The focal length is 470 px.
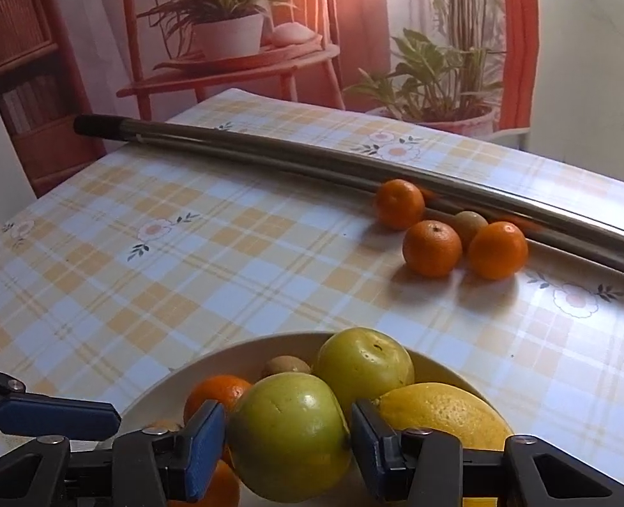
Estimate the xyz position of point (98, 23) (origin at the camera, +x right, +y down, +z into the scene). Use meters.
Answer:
(-0.411, -0.464, 0.796)

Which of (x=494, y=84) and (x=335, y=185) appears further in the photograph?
(x=494, y=84)

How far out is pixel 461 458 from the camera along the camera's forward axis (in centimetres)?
8.4

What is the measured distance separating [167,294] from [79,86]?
2.499 ft

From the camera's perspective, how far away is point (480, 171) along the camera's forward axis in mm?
398

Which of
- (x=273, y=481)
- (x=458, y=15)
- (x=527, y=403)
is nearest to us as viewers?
(x=273, y=481)

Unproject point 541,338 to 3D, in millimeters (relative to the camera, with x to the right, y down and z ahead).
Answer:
(132, 46, 247)

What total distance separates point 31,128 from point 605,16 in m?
1.409

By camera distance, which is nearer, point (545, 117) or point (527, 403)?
point (527, 403)

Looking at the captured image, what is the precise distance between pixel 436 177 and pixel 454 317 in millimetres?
119

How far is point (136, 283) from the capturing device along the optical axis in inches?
12.92

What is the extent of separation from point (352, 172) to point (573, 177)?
0.672 feet

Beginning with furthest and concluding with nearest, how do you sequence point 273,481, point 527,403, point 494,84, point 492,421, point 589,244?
point 494,84 > point 589,244 > point 527,403 > point 492,421 > point 273,481

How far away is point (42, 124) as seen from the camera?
878 mm

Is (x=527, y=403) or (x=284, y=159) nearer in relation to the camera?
(x=527, y=403)

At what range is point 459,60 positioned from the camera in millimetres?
979

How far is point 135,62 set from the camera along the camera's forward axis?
34.09 inches

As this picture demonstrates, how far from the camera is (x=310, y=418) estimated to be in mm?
127

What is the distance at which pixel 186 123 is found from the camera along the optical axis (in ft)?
1.870

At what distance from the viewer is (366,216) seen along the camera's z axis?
1.174 ft

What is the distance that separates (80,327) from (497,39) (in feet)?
3.392

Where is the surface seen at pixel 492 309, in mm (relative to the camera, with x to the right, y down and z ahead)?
(108, 32, 270)

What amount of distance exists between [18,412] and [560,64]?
1.378 m
